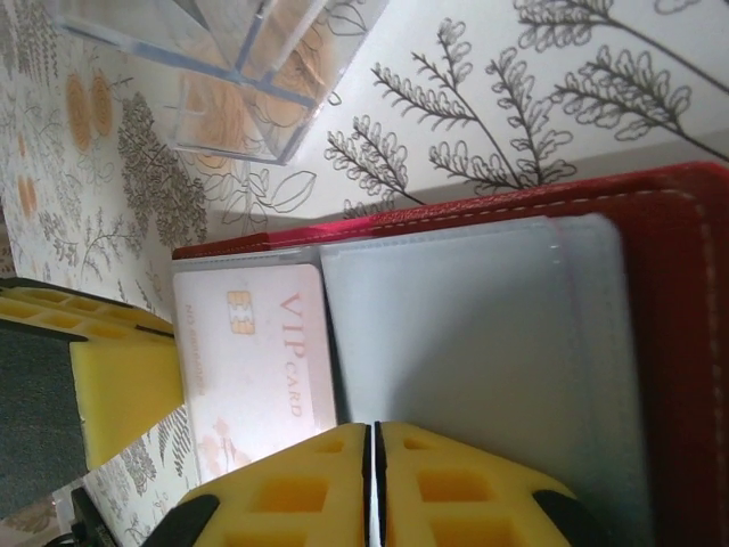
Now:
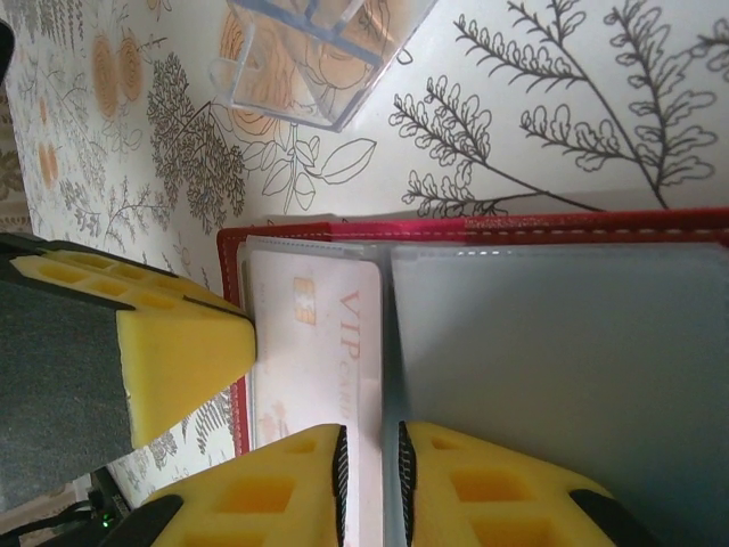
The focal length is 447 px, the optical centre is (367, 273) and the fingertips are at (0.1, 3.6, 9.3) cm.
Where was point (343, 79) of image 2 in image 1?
[284, 118]
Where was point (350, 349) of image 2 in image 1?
[295, 349]
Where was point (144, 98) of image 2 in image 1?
[114, 133]
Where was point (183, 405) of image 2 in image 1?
[137, 426]
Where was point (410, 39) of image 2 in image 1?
[338, 83]
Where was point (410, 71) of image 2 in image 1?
[340, 111]
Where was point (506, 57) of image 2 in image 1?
[414, 100]
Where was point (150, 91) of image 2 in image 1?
[120, 127]
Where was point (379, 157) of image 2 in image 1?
[319, 188]
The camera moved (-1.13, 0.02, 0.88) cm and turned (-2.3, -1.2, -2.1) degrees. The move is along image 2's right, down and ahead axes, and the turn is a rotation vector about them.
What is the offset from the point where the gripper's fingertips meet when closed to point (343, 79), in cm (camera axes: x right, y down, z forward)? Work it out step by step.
In image 1: (284, 118)
Lens distortion: small
Corrected for the turn = (284, 118) rotated by (2.3, 1.2, 2.1) degrees = (299, 95)
Parallax in x = 299 - 343 = -44 px
Pixels from centre = 299 - 367 = -68 px
Depth = (focal length * move right - pixels from centre * move ahead) / parallax = (447 * (-1.13) - (-68) * 0.88) / (-44) = (-505.11 - (-59.84)) / (-44) = -445.27 / (-44) = 10.1 cm
Right of the camera = (x - centre x) * depth / focal length = (343 - 367) * 10.1 / 447 = -0.5 cm
Down from the camera = (y - centre y) * depth / focal length = (79 - 273) * 10.1 / 447 = -4.4 cm
Offset = (right, down, depth) - fingertips = (-0.5, -4.4, 10.1) - (0.1, 3.6, 9.3) = (-0.6, -8.0, 0.8) cm
Between the fingers? no
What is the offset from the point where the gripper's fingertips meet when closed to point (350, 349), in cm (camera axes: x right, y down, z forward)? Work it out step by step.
In image 1: (295, 349)
Lens distortion: small
Corrected for the turn = (295, 349) rotated by (2.3, 1.2, 2.1) degrees = (303, 328)
Parallax in x = 303 - 350 = -47 px
Pixels from centre = 303 - 367 = -64 px
Depth = (focal length * move right - pixels from centre * move ahead) / parallax = (447 * (-1.13) - (-64) * 0.88) / (-47) = (-505.11 - (-56.32)) / (-47) = -448.79 / (-47) = 9.5 cm
Right of the camera = (x - centre x) * depth / focal length = (350 - 367) * 9.5 / 447 = -0.4 cm
Down from the camera = (y - centre y) * depth / focal length = (349 - 273) * 9.5 / 447 = 1.6 cm
Offset = (right, down, depth) - fingertips = (-0.4, 1.6, 9.5) - (0.1, 3.6, 9.3) = (-0.5, -2.0, 0.2) cm
Between the fingers? maybe
